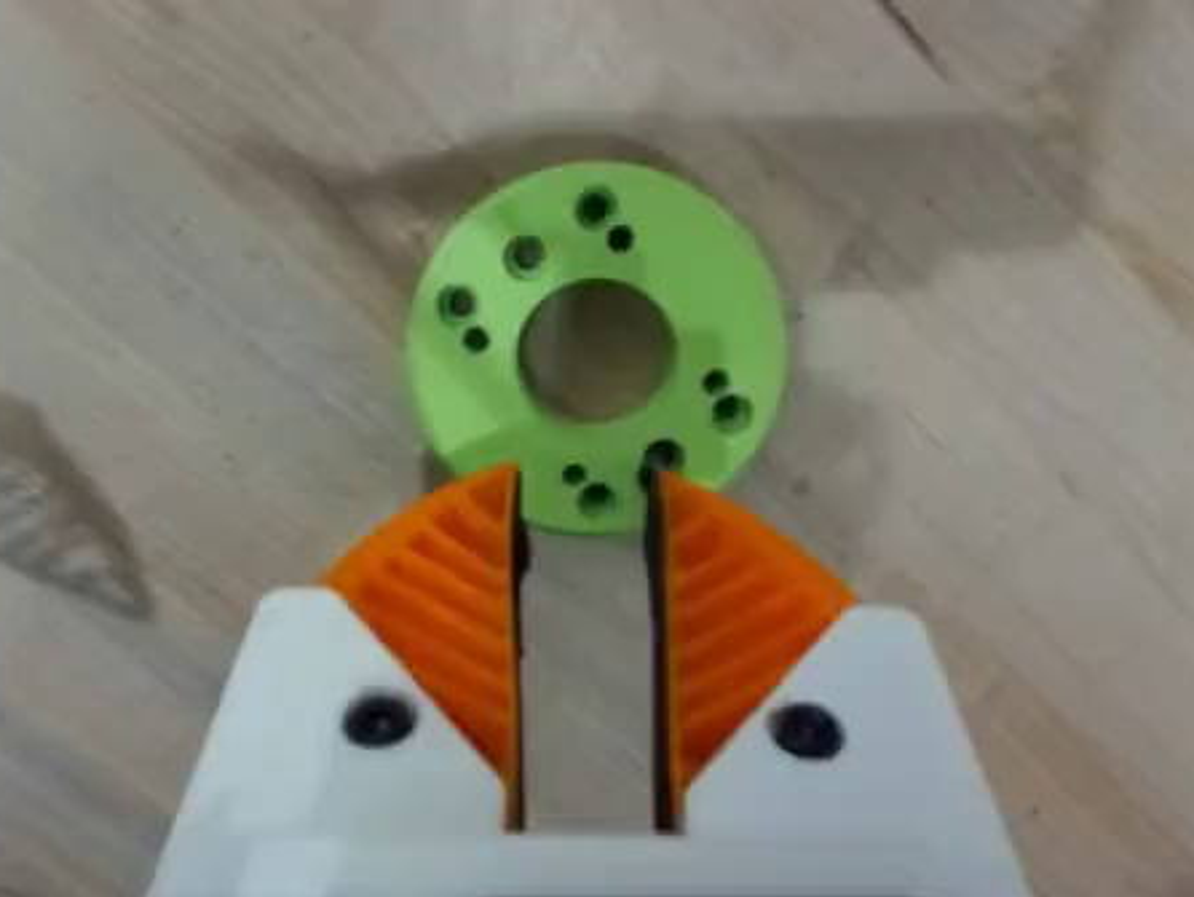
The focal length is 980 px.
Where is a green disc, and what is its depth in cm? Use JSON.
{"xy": [590, 223], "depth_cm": 22.4}
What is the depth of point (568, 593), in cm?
26.5
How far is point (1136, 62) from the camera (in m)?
0.235
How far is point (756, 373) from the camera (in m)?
0.231
